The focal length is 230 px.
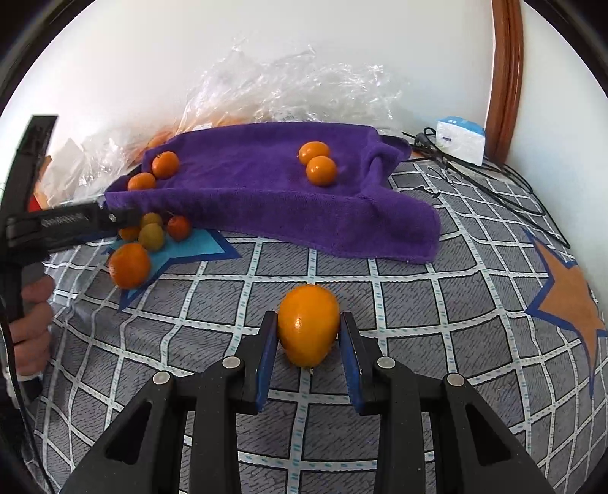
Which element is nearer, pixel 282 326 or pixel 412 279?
pixel 282 326

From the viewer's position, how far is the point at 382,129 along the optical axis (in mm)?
350

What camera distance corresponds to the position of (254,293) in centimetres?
15.0

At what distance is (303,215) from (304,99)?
1.015ft

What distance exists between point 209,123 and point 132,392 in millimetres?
432

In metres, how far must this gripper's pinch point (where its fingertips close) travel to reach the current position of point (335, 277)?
0.039

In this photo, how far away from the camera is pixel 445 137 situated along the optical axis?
30.3cm

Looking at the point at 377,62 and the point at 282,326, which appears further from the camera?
the point at 377,62

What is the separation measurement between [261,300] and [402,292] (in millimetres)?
91

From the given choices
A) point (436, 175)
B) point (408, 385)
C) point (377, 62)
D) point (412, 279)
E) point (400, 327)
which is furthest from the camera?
point (377, 62)

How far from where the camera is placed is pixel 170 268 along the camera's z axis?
6.68 inches

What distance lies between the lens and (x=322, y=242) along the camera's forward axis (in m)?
0.169

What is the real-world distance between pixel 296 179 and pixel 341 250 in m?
0.112

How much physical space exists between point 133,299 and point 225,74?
43.5 cm

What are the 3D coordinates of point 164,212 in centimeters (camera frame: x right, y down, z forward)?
(-14.0, -4.5, 19.5)

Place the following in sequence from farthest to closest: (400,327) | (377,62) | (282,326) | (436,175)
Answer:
(377,62) → (436,175) → (400,327) → (282,326)

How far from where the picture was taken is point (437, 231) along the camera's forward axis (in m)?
0.151

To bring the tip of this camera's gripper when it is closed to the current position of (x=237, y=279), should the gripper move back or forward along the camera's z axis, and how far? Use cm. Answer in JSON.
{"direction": "forward", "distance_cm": 2.9}

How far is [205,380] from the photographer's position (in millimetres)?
65

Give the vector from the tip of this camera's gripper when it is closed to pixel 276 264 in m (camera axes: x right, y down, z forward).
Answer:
(-0.024, -0.032, 0.038)

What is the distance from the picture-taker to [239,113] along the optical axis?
37.7 centimetres

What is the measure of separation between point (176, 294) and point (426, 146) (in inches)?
14.99

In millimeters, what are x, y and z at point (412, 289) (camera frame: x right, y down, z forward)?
(68, 20, 143)

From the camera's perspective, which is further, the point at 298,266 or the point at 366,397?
the point at 298,266

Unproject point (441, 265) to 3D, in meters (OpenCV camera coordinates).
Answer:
(0.098, 0.005, 0.153)

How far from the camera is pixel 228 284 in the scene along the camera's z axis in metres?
0.155

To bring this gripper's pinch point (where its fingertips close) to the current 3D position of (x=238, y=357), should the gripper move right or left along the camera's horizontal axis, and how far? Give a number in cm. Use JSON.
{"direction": "left", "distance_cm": 2.7}
